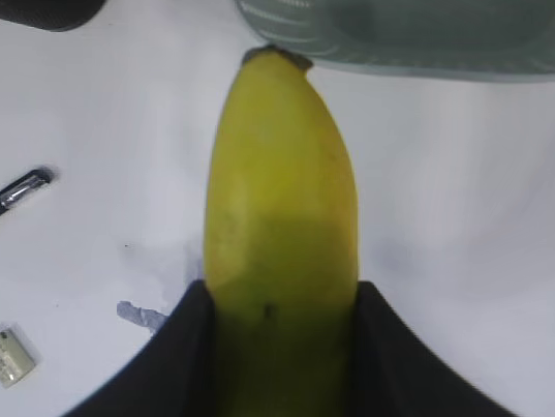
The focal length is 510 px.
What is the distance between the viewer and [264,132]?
0.09 metres

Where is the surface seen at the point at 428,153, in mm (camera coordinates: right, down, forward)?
(77, -28, 256)

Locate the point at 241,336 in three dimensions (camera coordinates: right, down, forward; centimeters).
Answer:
(-0.7, 2.4, 9.5)

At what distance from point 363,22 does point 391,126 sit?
54 millimetres

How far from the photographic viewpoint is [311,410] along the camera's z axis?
9.7 cm

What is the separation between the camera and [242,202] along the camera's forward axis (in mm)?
91

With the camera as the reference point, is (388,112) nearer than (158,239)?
Yes

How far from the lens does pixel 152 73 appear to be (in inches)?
11.51

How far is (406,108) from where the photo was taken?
10.06 inches

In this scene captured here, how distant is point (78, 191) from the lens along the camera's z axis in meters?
0.32

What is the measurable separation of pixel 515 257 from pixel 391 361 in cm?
19.8

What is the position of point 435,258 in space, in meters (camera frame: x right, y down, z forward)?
(0.082, 0.026, 0.264)

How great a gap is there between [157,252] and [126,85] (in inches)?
3.99

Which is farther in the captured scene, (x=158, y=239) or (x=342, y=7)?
(x=158, y=239)

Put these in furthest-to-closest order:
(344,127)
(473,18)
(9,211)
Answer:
(9,211), (344,127), (473,18)

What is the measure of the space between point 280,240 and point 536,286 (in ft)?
0.69

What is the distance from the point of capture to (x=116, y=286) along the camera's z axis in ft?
1.06

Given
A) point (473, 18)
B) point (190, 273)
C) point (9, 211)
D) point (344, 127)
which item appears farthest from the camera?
point (9, 211)

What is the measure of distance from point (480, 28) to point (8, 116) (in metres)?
0.28

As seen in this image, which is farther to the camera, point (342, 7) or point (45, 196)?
point (45, 196)

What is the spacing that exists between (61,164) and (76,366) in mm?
133

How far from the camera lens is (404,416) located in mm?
68

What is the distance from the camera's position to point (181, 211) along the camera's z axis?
0.989 feet
